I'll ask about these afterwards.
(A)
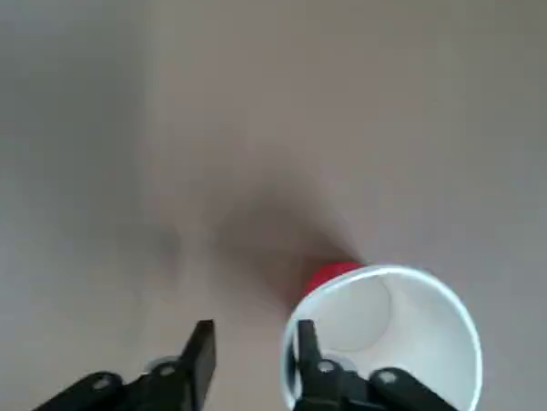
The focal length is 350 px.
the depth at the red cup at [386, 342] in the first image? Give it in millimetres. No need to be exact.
roughly 199 millimetres
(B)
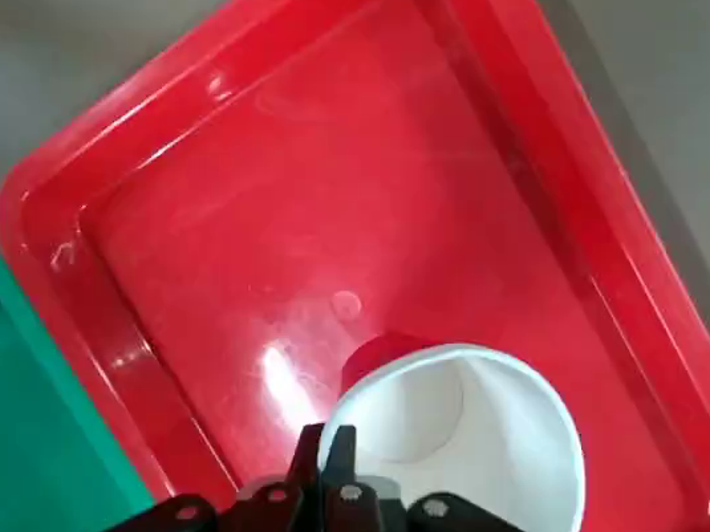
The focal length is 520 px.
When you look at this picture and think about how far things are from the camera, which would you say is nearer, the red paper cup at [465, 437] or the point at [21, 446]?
the red paper cup at [465, 437]
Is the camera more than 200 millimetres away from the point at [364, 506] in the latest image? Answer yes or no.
no
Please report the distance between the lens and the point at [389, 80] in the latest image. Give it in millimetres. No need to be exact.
roughly 228 millimetres
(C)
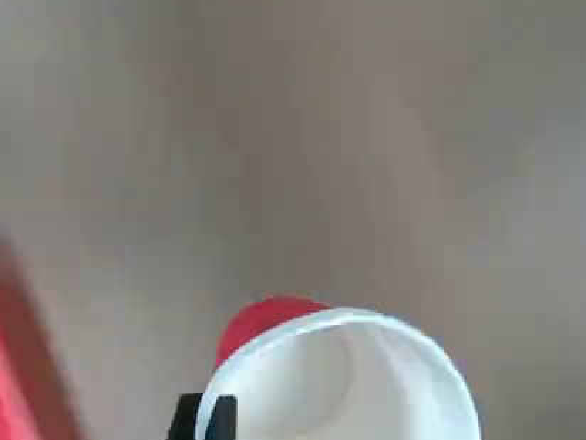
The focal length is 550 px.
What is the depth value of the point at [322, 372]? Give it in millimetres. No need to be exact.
roughly 191 millimetres
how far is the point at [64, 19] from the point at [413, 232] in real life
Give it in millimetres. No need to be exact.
roughly 276 millimetres
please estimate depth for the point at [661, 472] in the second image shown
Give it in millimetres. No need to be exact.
roughly 236 millimetres
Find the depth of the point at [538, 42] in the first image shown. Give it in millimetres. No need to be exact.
roughly 225 millimetres
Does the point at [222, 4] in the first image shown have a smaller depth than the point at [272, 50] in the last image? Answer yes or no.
yes
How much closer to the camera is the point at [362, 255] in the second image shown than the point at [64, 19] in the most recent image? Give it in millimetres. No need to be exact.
121 millimetres
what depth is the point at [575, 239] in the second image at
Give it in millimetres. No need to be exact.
roughly 225 millimetres
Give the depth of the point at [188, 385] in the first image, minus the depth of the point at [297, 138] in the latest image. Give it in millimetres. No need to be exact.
-255 millimetres
